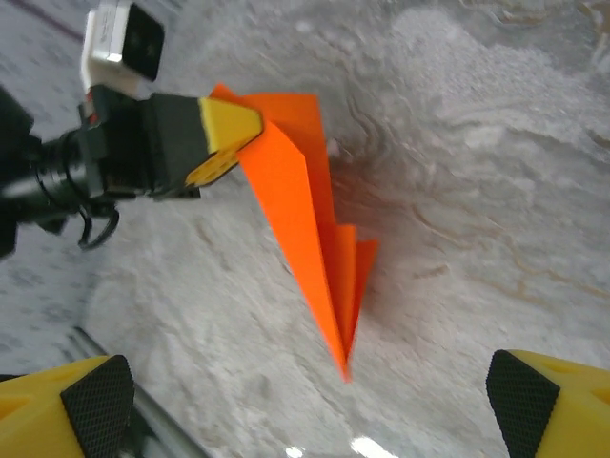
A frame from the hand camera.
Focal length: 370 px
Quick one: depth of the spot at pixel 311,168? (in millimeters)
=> 236 millimeters or so.
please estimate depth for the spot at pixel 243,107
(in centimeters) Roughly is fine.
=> The depth is 24 centimeters.
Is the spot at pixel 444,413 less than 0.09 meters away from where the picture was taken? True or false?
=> False
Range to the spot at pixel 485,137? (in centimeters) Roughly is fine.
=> Its depth is about 23 centimeters.
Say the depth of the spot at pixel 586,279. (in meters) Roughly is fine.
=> 0.18 meters, roughly.
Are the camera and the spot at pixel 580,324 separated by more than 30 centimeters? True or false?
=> False
